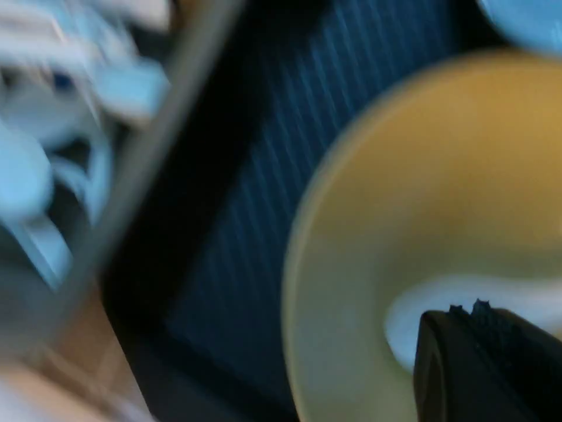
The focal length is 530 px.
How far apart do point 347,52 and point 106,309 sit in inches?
8.52

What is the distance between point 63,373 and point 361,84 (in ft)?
0.827

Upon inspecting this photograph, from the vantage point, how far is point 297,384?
22.1 centimetres

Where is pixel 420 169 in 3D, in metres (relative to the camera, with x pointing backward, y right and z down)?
(-0.265, 0.069, -0.021)

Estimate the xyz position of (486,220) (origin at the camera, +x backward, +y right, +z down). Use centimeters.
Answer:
(-29.4, 11.2, 0.5)

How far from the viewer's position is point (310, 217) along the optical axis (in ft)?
0.762

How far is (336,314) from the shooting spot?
25.2cm

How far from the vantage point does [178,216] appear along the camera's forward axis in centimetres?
32.0

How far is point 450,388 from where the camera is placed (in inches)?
3.69

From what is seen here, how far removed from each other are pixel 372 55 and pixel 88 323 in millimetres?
240

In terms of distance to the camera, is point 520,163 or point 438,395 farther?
point 520,163

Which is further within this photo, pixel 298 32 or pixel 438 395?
pixel 298 32

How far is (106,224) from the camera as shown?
0.228m

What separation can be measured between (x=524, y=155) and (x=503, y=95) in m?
0.038

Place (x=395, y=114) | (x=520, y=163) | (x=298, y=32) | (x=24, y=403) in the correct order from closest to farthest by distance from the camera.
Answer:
1. (x=24, y=403)
2. (x=395, y=114)
3. (x=520, y=163)
4. (x=298, y=32)

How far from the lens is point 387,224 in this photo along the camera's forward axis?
0.270 metres

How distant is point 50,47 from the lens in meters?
0.283

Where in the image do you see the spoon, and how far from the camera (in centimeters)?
(530, 290), 28.8 centimeters
